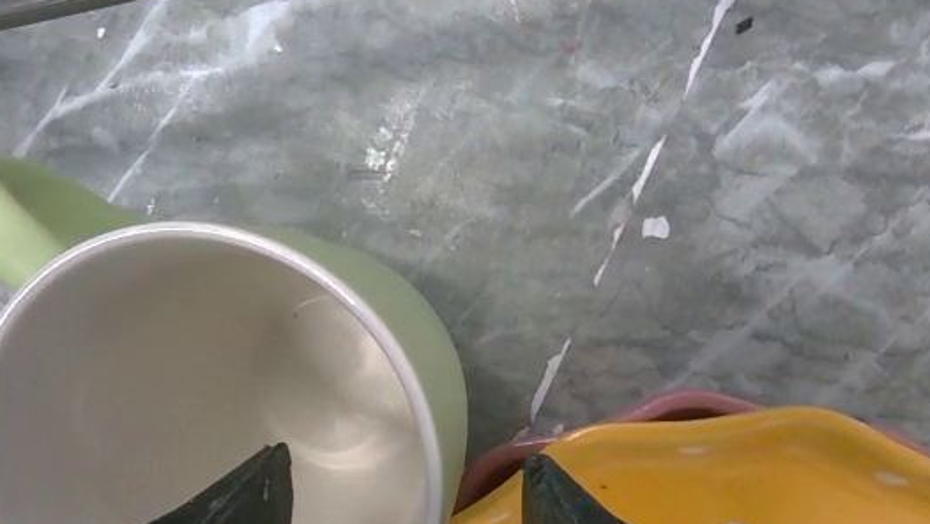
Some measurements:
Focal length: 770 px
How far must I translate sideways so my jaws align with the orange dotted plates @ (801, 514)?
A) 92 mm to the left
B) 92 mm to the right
B
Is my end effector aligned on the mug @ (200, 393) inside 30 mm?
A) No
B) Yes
A
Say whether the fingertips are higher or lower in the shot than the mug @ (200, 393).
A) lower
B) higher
A
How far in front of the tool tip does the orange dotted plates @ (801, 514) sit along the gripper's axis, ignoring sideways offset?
8 mm
